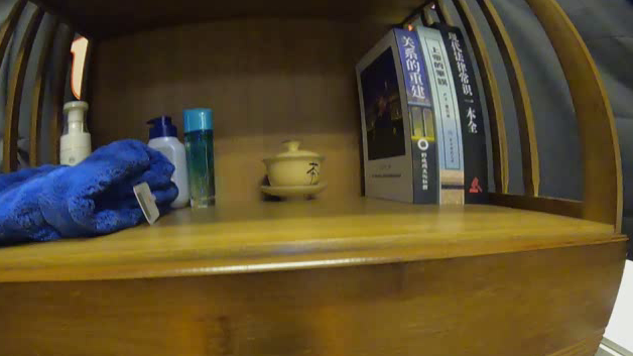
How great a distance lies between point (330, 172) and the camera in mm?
532

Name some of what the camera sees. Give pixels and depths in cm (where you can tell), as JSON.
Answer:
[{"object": "countertop", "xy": [273, 234]}, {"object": "wooden cabinet", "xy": [263, 330], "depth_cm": 12.3}]

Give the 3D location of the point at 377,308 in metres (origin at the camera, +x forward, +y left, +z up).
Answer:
(0.133, -0.028, -0.064)

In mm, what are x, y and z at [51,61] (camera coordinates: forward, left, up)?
(334, 353, 232)

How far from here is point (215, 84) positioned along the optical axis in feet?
1.679

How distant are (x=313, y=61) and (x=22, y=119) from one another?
447 mm

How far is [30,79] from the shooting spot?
29.1 cm

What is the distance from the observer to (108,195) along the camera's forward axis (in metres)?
0.206

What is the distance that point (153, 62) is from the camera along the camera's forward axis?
0.497 meters

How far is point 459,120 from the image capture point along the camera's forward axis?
0.358 m

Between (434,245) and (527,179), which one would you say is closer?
(434,245)

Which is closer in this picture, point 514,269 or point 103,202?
point 514,269

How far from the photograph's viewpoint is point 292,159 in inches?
16.86

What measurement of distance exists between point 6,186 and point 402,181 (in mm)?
413

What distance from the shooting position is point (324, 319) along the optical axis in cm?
12.8

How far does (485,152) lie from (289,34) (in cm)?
38.6

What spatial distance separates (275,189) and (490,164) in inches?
10.79

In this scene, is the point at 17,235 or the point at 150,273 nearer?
the point at 150,273
